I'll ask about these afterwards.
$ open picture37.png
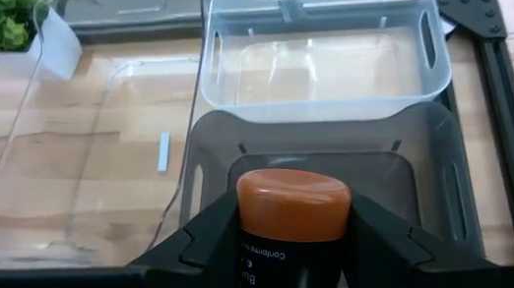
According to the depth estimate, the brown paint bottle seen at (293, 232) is 82 mm from the camera.
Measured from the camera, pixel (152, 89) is 385 mm away.
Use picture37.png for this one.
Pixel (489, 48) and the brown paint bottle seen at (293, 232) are 333 mm apart.
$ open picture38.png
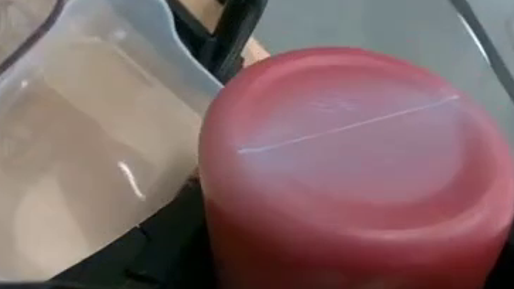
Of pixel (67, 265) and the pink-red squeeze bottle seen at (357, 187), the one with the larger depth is pixel (67, 265).
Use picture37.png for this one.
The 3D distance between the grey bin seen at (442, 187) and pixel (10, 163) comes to 460 mm.
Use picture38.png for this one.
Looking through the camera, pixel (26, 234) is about 232 mm away.
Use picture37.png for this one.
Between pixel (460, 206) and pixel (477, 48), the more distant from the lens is pixel (477, 48).
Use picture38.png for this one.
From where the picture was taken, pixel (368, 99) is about 76 mm away.
